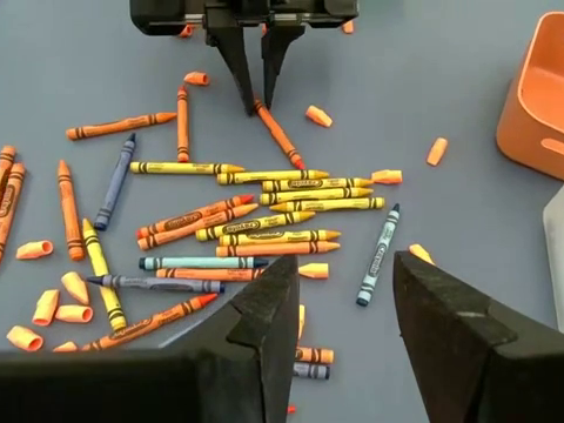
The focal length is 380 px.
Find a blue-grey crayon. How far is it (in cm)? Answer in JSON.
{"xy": [161, 283], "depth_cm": 26.4}
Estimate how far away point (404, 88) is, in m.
0.381
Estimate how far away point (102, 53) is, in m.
0.377
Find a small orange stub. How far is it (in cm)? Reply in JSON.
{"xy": [25, 340], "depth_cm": 24.0}
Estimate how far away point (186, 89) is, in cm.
35.6
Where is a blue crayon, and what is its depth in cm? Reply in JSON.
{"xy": [391, 222], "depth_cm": 30.2}
